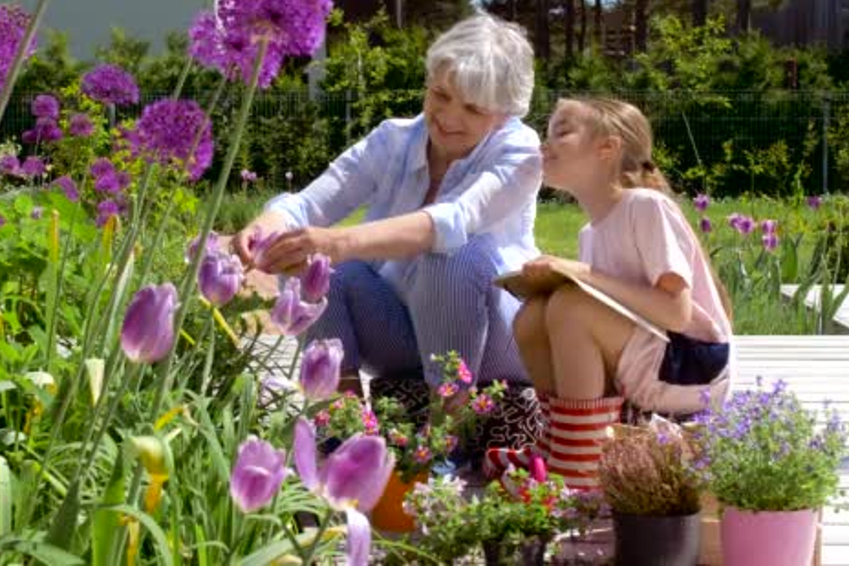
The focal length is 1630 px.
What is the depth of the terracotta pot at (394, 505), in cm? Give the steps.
Edge pixels: (399, 471), (383, 533)
Real span ~ 10.5 cm
Apparent span = sqrt((399 - 383)**2 + (533 - 471)**2) = 64 px
Depth = focal length * real span / apparent span = 1630 * 10.5 / 64 = 267.4 cm
